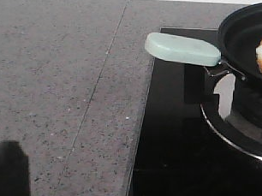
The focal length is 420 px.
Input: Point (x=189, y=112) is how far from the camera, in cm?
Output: Approx. 43.5 cm
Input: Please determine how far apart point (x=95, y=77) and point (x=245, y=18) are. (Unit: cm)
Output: Approx. 18.5 cm
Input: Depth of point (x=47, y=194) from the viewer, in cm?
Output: Approx. 36.4 cm
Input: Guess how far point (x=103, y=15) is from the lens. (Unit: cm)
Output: Approx. 62.6 cm
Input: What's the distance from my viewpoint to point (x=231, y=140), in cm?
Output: Approx. 38.4 cm
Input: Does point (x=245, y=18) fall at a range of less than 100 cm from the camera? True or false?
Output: True
